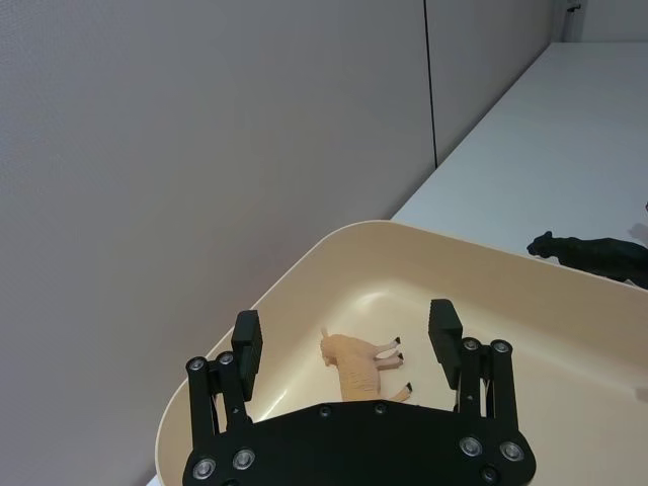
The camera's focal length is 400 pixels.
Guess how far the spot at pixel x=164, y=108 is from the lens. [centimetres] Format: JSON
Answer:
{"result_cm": 22.8}
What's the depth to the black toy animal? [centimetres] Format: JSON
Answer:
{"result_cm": 31.8}
